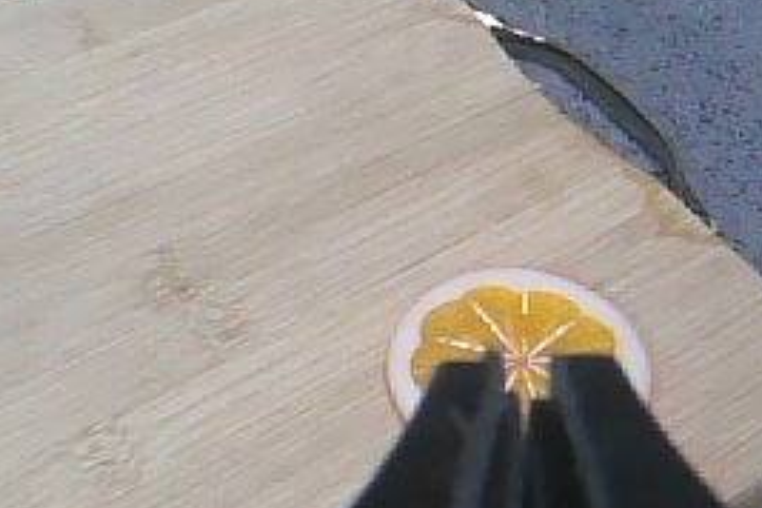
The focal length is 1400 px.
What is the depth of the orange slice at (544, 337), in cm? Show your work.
Physical size ≈ 5.5 cm
Edges: (393, 345), (635, 333)
Apparent size = √((635 − 393)² + (345 − 333)²) = 242 px
Depth = focal length × physical size / apparent size = 1400 × 5.5 / 242 = 31.8 cm
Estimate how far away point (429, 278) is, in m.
0.33
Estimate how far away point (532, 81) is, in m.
0.40
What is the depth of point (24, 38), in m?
0.39
